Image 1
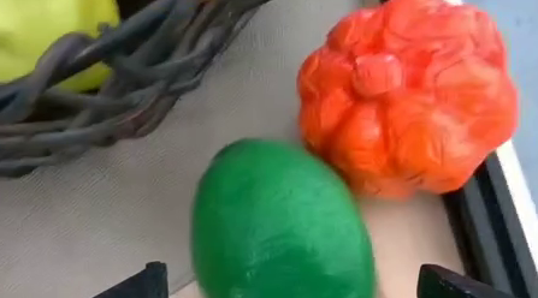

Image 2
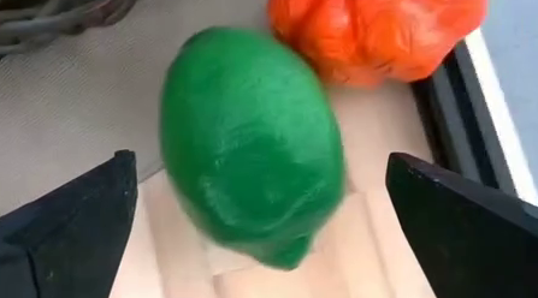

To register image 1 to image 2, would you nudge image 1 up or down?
Up
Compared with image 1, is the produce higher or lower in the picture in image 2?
Higher
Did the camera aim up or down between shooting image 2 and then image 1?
Up
